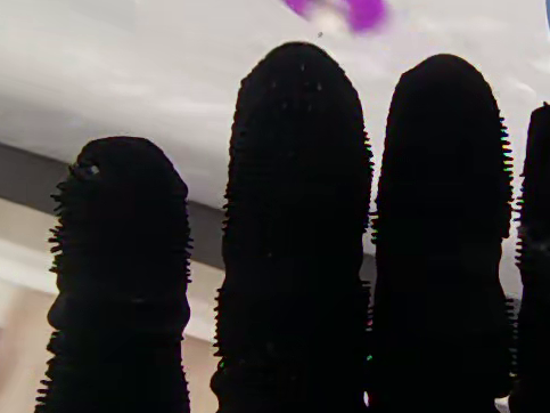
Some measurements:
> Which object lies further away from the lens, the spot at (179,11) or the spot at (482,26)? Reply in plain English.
Comparing how far the spot at (179,11) and the spot at (482,26) are from the camera, the farther is the spot at (179,11).
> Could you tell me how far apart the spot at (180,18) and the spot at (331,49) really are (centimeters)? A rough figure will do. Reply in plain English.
The segment joining the spot at (180,18) and the spot at (331,49) has a length of 7 centimeters.
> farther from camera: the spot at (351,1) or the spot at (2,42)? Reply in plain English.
Out of the spot at (351,1) and the spot at (2,42), the one further from the camera is the spot at (2,42).
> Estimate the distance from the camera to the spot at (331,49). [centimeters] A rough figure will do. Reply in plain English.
From the viewpoint of this photo, the spot at (331,49) is 26 centimeters away.
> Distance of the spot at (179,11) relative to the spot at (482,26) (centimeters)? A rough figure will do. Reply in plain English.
The spot at (482,26) and the spot at (179,11) are 13 centimeters apart.
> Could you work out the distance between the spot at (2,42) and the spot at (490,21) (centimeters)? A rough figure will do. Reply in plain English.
The spot at (2,42) and the spot at (490,21) are 28 centimeters apart.
